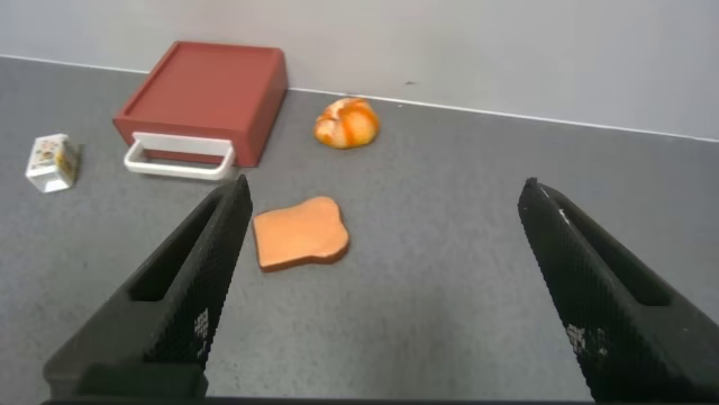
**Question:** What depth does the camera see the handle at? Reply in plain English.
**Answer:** Looking through the camera, the handle is about 52.6cm away.

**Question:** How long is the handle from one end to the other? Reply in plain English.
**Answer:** A ruler laid along the handle would read about 15.5cm.

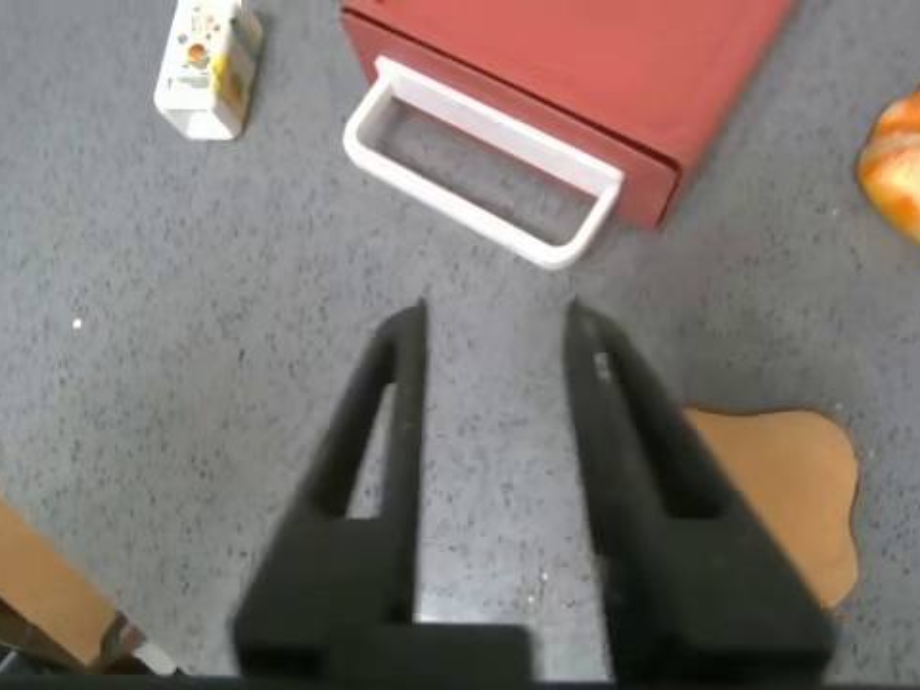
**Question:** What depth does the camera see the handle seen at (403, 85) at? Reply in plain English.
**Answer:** Looking through the camera, the handle seen at (403, 85) is about 34.5cm away.

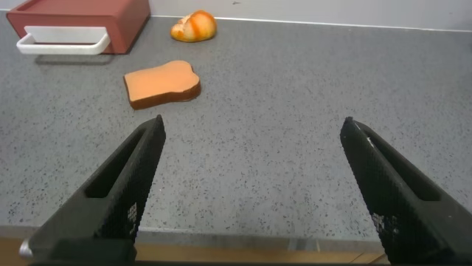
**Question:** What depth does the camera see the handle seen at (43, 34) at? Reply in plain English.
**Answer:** Looking through the camera, the handle seen at (43, 34) is about 44.5cm away.

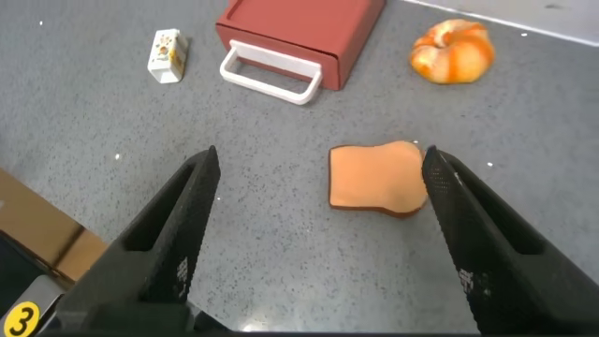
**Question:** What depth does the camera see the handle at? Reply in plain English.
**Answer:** Looking through the camera, the handle is about 44.0cm away.

